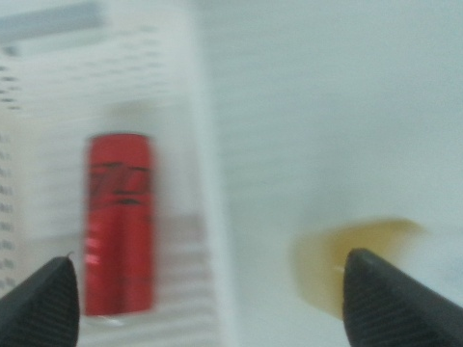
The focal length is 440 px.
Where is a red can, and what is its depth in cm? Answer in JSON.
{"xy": [120, 212], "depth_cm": 31.8}
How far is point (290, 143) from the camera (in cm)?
40.5
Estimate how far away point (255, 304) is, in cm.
37.5
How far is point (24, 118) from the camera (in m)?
0.388
